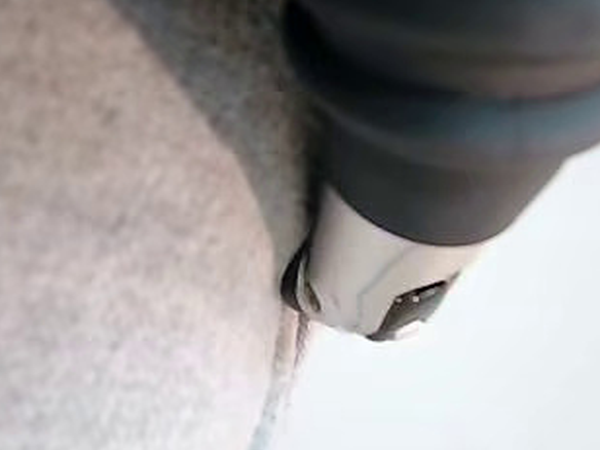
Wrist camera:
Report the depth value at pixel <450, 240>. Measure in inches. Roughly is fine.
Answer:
3
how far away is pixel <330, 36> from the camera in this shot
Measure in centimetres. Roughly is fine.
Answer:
7
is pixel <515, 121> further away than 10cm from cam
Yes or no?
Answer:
no
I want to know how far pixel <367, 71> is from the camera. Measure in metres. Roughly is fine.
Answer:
0.07
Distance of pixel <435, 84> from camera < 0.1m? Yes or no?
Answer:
yes
